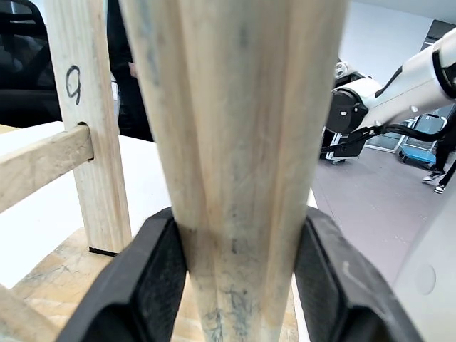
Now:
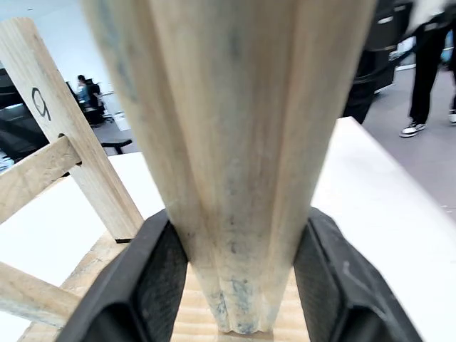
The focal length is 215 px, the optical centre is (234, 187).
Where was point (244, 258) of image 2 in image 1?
moved
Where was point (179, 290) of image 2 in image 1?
on the gripper
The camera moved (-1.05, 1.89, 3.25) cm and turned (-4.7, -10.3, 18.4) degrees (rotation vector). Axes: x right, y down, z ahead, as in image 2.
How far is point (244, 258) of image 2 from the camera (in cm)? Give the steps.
Same point in image 1: it moved, so can't triangulate
Depth by eye ≈ 7.6 cm
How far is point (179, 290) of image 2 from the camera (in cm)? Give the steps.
Same point in image 1: it moves with the camera, so can't triangulate
Depth by eye ≈ 7.8 cm
